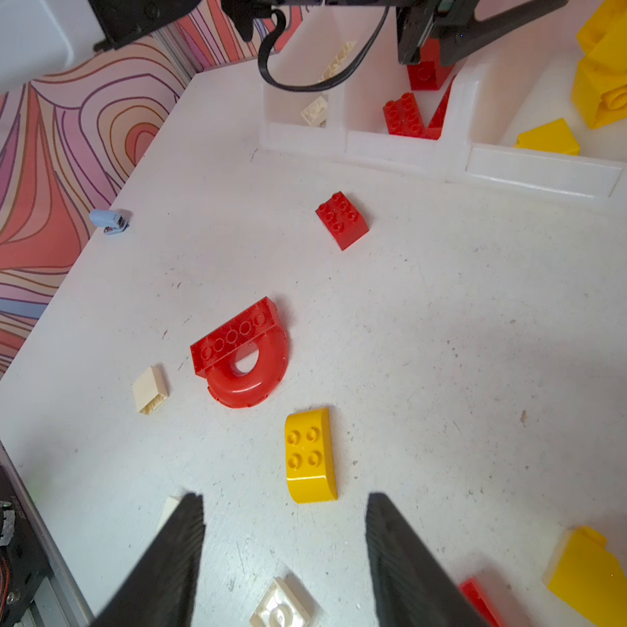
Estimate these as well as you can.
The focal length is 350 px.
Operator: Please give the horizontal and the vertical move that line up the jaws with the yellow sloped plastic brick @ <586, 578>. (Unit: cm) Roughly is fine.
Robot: 14 right, then 9 down
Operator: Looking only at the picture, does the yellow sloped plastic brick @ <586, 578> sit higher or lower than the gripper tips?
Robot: lower
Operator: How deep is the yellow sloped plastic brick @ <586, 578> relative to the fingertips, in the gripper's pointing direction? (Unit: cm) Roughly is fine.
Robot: 3
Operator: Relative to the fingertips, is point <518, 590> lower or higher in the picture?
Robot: lower
